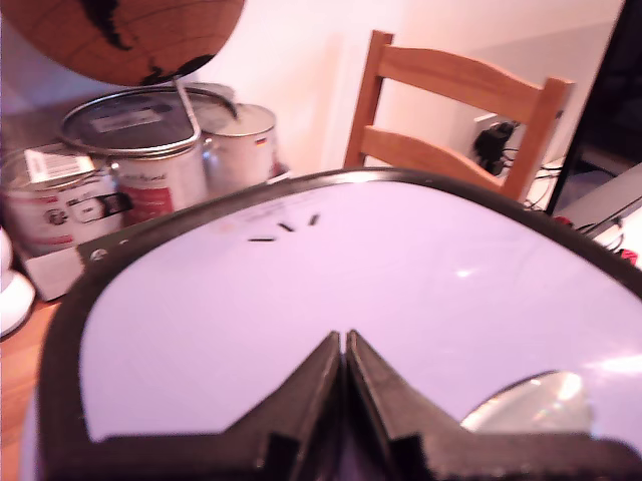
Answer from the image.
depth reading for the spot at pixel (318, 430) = 3.5 inches.
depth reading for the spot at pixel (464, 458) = 2.1 inches.
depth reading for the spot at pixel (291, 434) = 3.1 inches.
